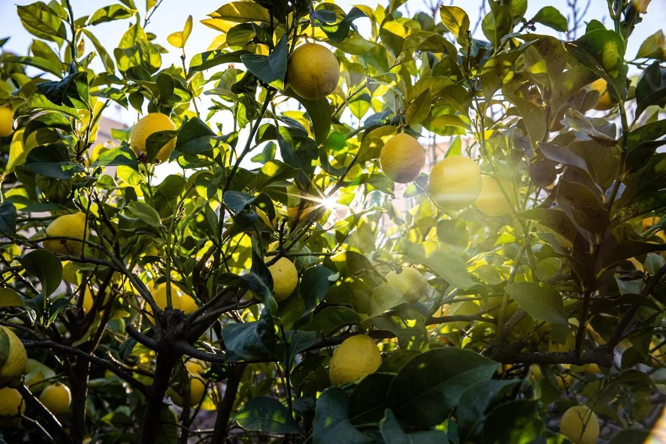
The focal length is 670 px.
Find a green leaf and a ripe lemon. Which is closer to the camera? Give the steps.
Green leaf: pixel (436, 384), depth ≈ 63.9 cm
Ripe lemon: pixel (313, 71), depth ≈ 81.2 cm
Compare the depths: 63.9 < 81.2
Closer to the camera: green leaf
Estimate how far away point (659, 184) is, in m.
0.77
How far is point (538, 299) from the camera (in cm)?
80.7
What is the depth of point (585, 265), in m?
0.81
